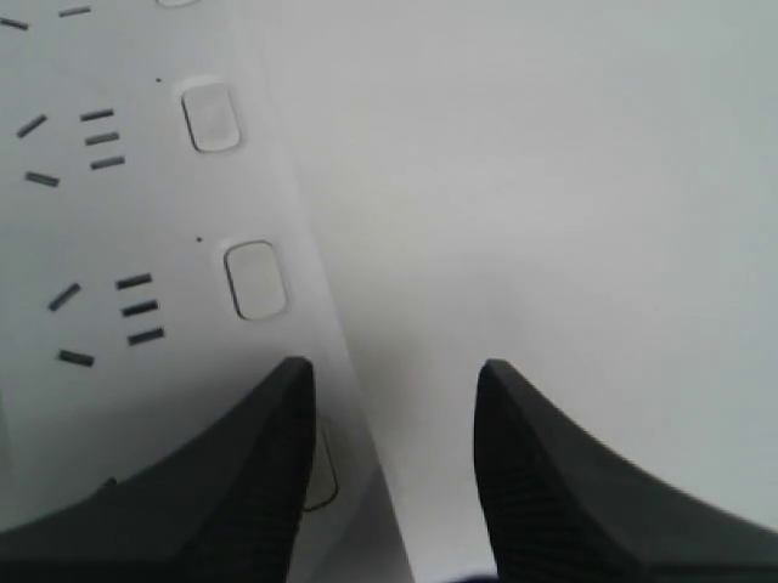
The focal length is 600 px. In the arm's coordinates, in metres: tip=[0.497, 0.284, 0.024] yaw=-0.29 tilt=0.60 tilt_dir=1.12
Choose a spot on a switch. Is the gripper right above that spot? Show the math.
Switch: pixel (322, 467)
Spot straight below the gripper: (374, 428)
Gap right in the image ~ -0.014 m
Gap up in the image ~ -0.008 m
Image right, in the arm's axes = (cos(yaw), sin(yaw)) = (cos(-0.29), sin(-0.29)) = (0.958, -0.286)
Image up, in the arm's axes = (-sin(yaw), cos(yaw)) = (0.286, 0.958)
Move = gap right * image right + gap up * image up = -0.014 * (0.958, -0.286) + (-0.008) * (0.286, 0.958) = (-0.016, -0.004) m
New position = tip + move = (0.497, 0.284) + (-0.016, -0.004) = (0.481, 0.280) m
Distance to move = sqrt((-0.016)**2 + (-0.004)**2) = 0.016 m
Lined up (within 0.02 m)? 0.016 < 0.02, so yes
